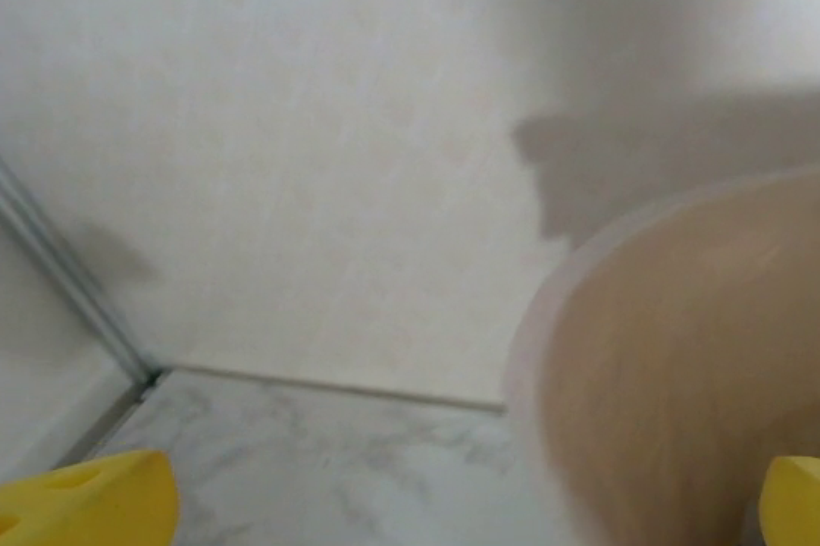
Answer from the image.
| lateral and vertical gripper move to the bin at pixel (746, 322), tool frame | 15.3 centimetres right, then 9.9 centimetres down. |
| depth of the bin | 32.9 centimetres. |
